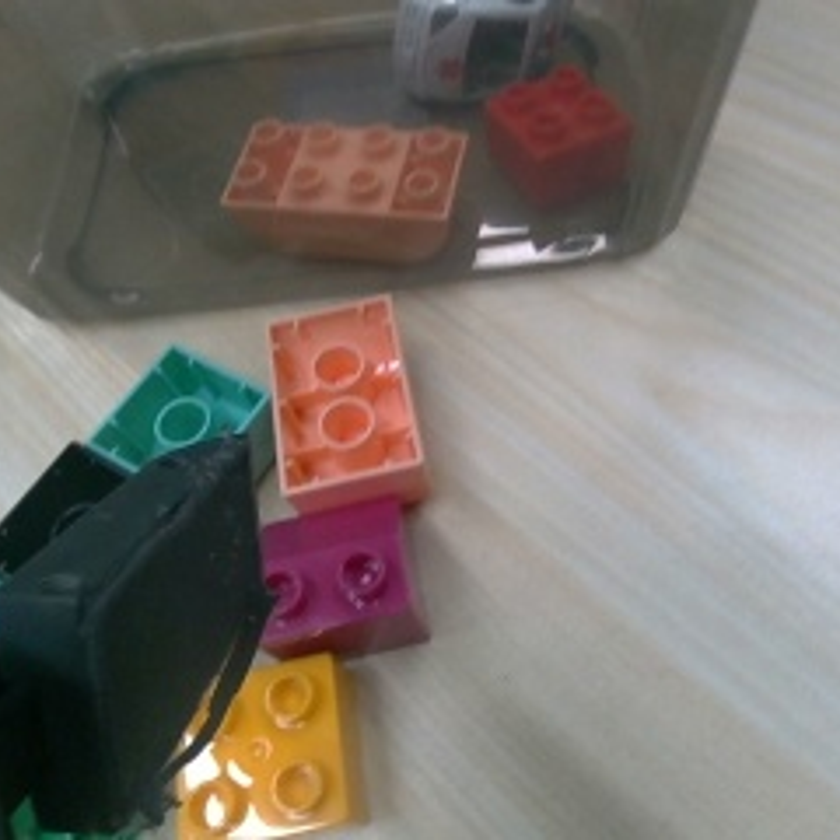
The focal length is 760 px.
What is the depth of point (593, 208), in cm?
20.4
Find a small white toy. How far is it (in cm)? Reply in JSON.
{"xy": [477, 47], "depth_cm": 21.7}
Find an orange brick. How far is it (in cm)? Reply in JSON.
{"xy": [344, 400], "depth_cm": 17.8}
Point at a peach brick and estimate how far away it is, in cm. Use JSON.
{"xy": [344, 183], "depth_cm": 20.5}
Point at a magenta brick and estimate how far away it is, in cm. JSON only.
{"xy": [344, 579], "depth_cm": 14.7}
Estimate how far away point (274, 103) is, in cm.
25.1
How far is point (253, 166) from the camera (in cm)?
20.9
